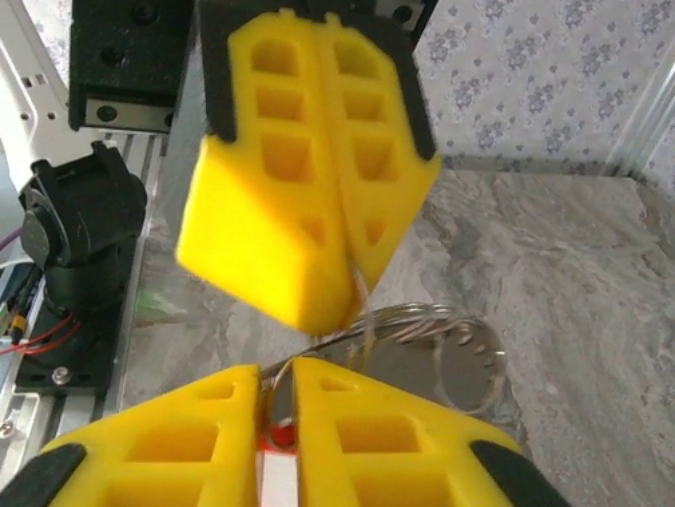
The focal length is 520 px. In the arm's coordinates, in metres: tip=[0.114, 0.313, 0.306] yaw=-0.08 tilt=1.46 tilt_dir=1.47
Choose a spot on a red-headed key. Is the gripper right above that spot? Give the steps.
Red-headed key: pixel (273, 439)
Where the gripper would land: below the image
Gap right in the image ≈ 0.000 m
Gap up in the image ≈ -0.008 m, after correcting for the viewing angle (in raw pixels, the point is above the landing spot)
Image right, in the arm's axes = (cos(yaw), sin(yaw)) = (cos(-0.08), sin(-0.08)) = (0.997, -0.080)
Image up, in the arm's axes = (-sin(yaw), cos(yaw)) = (0.080, 0.997)
Move = gap right · image right + gap up · image up = 0.000 · (0.997, -0.080) + (-0.008) · (0.080, 0.997) = (-0.001, -0.008) m
Target = tip + move = (0.114, 0.313) + (-0.001, -0.008) = (0.113, 0.305) m
Length of the move = √((-0.001)² + (-0.008)²) = 0.008 m
Lined up (within 0.02 m)? 0.008 < 0.02, so yes
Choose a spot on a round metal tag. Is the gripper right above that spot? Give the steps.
Round metal tag: pixel (471, 369)
Where the gripper would land: below the image
Gap right in the image ≈ 0.042 m
Gap up in the image ≈ 0.012 m
Image right, in the arm's axes = (cos(yaw), sin(yaw)) = (cos(-0.08), sin(-0.08)) = (0.997, -0.080)
Image up, in the arm's axes = (-sin(yaw), cos(yaw)) = (0.080, 0.997)
Move = gap right · image right + gap up · image up = 0.042 · (0.997, -0.080) + 0.012 · (0.080, 0.997) = (0.043, 0.009) m
Target = tip + move = (0.114, 0.313) + (0.043, 0.009) = (0.157, 0.322) m
Length of the move = √(0.043² + 0.009²) = 0.044 m
Lined up (within 0.02 m)? 0.044 ≥ 0.02, so no
